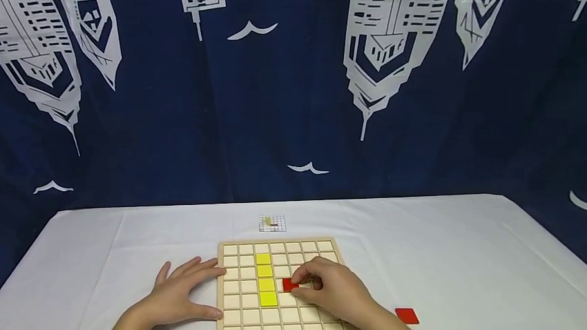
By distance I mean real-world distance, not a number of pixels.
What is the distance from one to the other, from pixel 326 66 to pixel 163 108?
0.287 metres

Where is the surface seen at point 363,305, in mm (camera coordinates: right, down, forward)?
(91, 206, 447)

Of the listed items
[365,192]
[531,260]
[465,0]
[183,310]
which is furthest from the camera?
[365,192]

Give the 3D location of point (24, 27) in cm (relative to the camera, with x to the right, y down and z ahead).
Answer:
(-40.5, -23.5, 44.7)

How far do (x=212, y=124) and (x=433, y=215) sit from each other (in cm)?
48.6

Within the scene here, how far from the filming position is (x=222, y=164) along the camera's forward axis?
65.5cm

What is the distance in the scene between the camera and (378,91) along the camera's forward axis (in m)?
0.602

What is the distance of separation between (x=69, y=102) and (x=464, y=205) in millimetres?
809

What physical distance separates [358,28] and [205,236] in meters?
0.478

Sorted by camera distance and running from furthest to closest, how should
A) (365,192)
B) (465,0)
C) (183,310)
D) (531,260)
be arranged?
(365,192) → (531,260) → (465,0) → (183,310)

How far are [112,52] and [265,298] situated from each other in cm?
48.9

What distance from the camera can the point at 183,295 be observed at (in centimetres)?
46.1

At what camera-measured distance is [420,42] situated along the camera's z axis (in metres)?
0.556

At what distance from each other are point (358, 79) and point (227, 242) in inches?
15.70

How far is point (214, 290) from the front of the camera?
51.9cm

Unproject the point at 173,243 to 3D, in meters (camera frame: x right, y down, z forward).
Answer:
(-0.232, 0.171, 0.603)

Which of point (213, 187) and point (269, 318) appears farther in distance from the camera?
point (213, 187)

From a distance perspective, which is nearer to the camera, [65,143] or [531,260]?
[65,143]

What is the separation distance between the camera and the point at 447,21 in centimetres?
53.5

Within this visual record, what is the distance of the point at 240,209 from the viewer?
2.344 feet

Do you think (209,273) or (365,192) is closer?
(209,273)

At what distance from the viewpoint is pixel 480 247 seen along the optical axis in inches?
25.86

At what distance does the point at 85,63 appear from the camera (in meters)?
0.485
